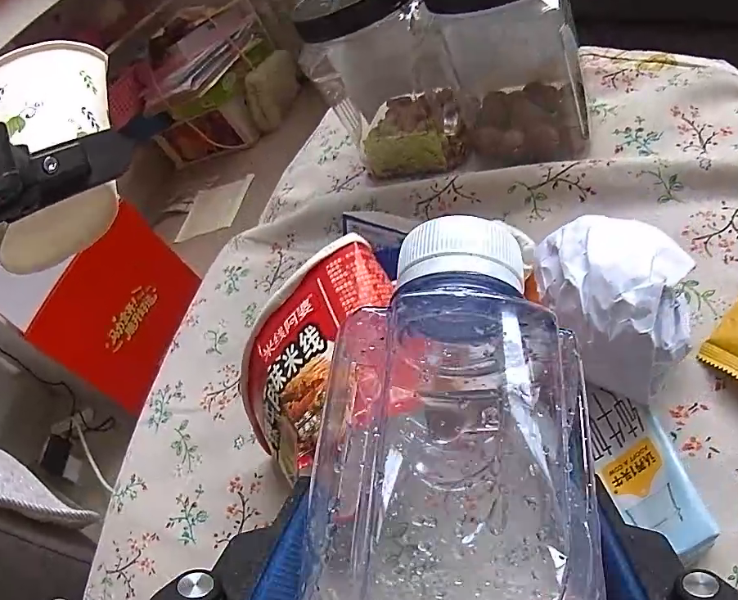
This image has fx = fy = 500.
Question: Depth difference? the spot at pixel (510,142) vs. the spot at pixel (597,358). Report lengths in centimeters.
Answer: 16.5cm

Question: Depth difference? the spot at pixel (578,6) vs. the spot at pixel (497,55). Report lengths in centimeters.
Answer: 19.4cm

Question: Depth difference? the spot at pixel (604,132) vs. the spot at pixel (440,536). Report lengths in centimeters.
Answer: 26.6cm

Question: How far is the spot at pixel (578,6) located from the spot at pixel (440,536), in centimeters?
Answer: 62.0cm

